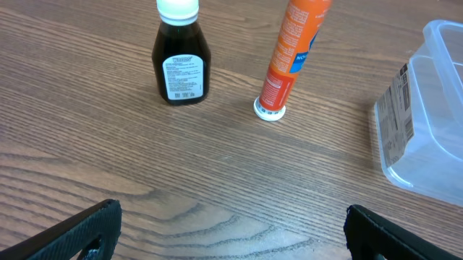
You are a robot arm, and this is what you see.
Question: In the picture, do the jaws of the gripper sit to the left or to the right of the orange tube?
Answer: Left.

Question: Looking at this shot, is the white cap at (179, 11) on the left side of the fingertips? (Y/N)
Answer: Y.

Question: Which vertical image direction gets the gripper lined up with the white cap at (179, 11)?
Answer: Up.

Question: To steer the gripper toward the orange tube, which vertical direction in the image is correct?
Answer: Up.

